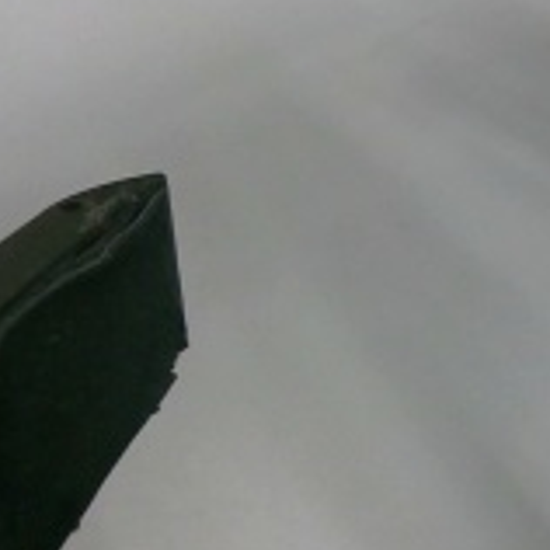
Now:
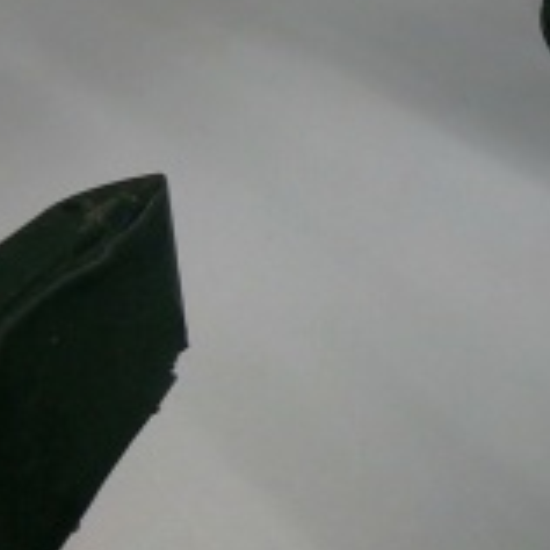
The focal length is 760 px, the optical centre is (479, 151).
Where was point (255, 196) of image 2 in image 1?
[449, 300]
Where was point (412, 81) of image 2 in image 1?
out of view
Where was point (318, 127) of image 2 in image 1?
[520, 227]
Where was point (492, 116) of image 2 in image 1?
out of view
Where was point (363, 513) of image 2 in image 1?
out of view
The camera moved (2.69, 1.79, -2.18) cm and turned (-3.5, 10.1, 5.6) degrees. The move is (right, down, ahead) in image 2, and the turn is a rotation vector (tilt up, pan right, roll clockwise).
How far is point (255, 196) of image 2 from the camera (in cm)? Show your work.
Match in image 1: (449, 300)
Lens distortion: small
With the camera's turn undone = (449, 300) rotated by (3.5, -10.1, -5.6) degrees = (326, 264)
Parallax in x = 326 - 255 = 71 px
Pixels from centre = 326 - 479 = -153 px
Depth = (focal length * move right - pixels from centre * move ahead) / parallax = (760 * 2.69 - (-153) * (-2.18)) / 71 = (2044.4 - 333.54) / 71 = 1710.86 / 71 = 24.1 cm
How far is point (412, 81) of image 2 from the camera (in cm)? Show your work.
Match in image 1: out of view, so can't triangulate
Estimated depth ~ 26.0 cm
